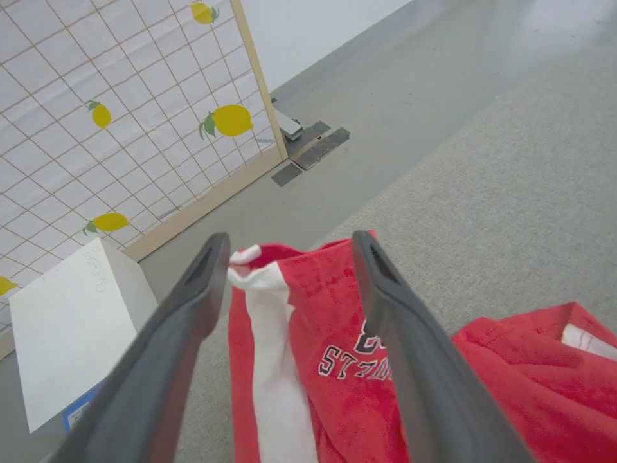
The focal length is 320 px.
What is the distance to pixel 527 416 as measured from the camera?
19.0 centimetres

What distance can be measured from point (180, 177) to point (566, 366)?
669 mm

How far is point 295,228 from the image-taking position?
0.740 metres

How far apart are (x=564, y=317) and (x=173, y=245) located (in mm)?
749

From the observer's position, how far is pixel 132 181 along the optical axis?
59.3 cm

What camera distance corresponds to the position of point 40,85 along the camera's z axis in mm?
400

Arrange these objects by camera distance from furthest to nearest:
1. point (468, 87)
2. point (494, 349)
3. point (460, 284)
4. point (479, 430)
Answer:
point (468, 87), point (460, 284), point (494, 349), point (479, 430)

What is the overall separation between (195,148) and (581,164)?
61.0 cm

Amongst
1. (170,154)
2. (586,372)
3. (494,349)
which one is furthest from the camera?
(170,154)

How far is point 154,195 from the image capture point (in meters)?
0.648

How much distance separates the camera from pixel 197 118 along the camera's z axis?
599mm

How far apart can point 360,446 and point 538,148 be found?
0.315 metres

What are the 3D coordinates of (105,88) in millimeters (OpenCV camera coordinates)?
(-323, -229, 458)

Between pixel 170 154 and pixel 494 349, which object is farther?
pixel 170 154

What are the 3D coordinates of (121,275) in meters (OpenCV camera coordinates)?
(-0.381, 0.089, 0.605)

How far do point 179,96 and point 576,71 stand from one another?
58.3cm

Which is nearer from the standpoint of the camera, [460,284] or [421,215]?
[460,284]

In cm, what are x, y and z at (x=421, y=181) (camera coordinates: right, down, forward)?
(11.5, -5.3, 33.0)

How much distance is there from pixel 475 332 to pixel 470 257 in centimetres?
6.4

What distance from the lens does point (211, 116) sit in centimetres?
61.6

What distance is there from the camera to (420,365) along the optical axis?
6.6 centimetres

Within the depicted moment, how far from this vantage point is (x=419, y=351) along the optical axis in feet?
0.224
